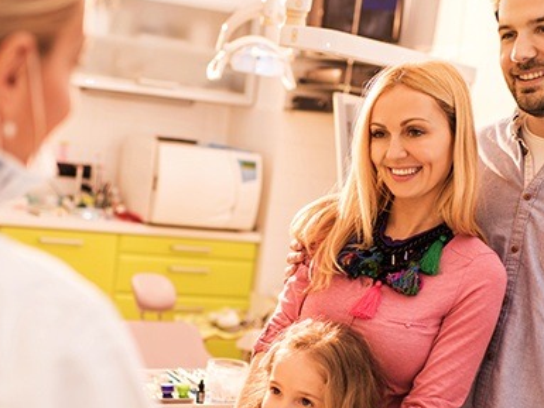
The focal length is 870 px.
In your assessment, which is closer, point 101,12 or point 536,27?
point 536,27

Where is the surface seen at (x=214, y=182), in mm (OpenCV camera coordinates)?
(-304, -111, 4550)

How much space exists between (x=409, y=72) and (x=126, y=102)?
3.61 m

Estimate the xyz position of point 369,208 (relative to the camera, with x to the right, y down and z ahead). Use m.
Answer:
(0.20, 0.01, 1.80)

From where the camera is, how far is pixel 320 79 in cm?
440

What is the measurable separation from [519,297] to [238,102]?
3.43 m

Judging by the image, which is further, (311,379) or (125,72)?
(125,72)

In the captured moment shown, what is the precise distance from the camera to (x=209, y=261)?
183 inches

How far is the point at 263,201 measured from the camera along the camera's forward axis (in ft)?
15.7

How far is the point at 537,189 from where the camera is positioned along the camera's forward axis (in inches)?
68.0

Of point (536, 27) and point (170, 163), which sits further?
point (170, 163)

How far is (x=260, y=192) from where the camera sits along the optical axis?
15.6 feet

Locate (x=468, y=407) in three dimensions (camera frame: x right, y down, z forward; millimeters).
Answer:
(404, 418, 1769)

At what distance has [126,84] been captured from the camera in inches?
189

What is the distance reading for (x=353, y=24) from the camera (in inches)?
167

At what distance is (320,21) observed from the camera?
4.29 metres

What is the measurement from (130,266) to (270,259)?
2.46 ft

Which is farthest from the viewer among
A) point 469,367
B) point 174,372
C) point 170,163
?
point 170,163

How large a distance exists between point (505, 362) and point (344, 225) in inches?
16.9

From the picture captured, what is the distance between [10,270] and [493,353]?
1203 millimetres

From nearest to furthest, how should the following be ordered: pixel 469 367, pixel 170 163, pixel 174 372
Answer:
1. pixel 469 367
2. pixel 174 372
3. pixel 170 163

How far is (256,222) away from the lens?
4.86 meters

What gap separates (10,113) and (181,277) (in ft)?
12.6
